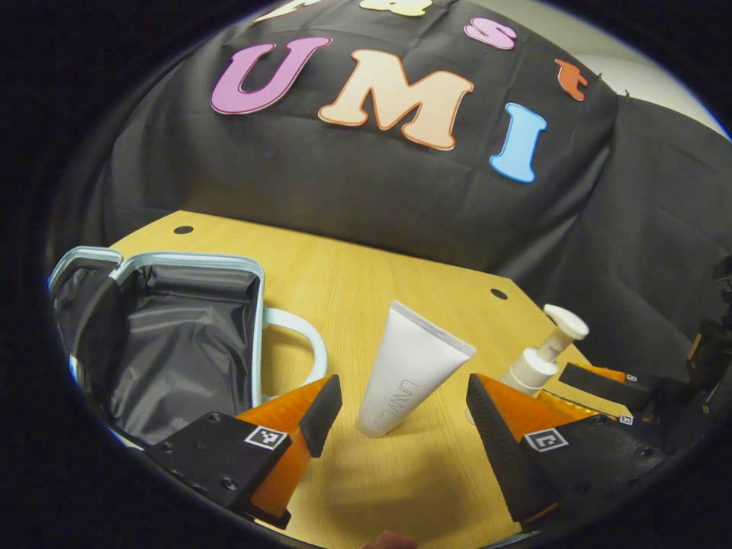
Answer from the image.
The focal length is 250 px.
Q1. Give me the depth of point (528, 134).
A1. 47 centimetres

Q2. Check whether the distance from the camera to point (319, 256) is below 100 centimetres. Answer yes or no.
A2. yes

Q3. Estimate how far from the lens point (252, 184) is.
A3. 55 centimetres

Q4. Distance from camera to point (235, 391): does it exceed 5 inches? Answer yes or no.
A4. yes

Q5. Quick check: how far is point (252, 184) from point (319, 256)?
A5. 30 centimetres

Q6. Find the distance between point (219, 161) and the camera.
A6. 50 centimetres

